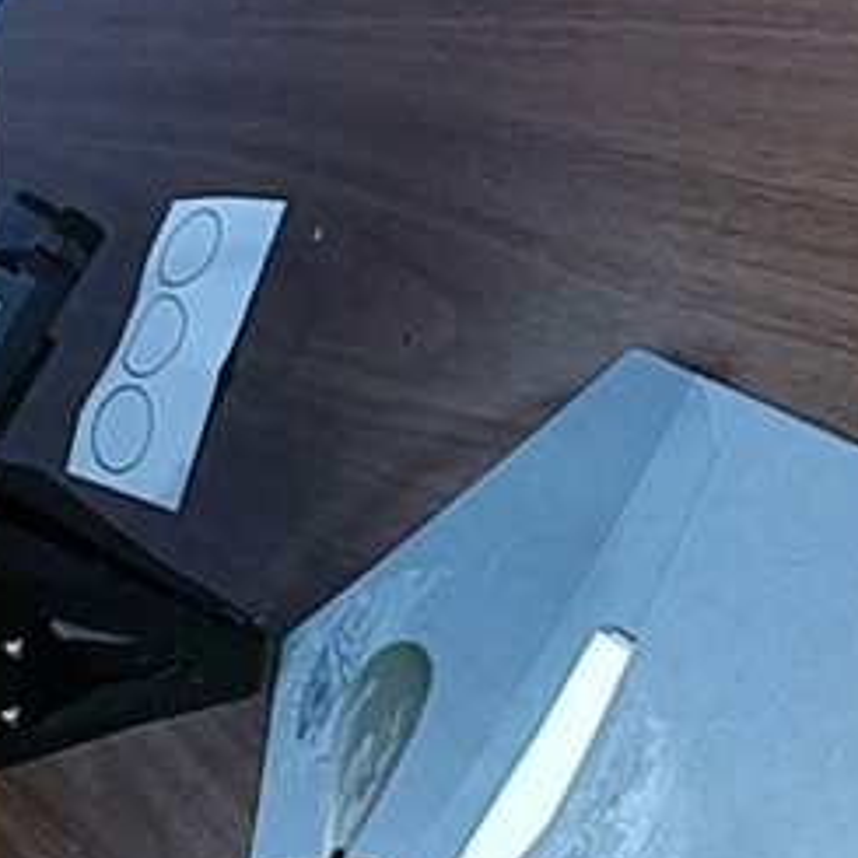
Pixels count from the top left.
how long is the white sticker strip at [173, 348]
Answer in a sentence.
It comes to about 11.5cm.
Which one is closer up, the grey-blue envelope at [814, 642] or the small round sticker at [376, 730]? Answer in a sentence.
Pretty sure it's the grey-blue envelope.
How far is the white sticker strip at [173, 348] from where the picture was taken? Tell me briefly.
42.5cm from the camera.
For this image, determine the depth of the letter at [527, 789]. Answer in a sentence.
It's roughly 26.4cm from the lens.
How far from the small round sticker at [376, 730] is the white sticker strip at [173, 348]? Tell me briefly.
Roughly 17.0cm.
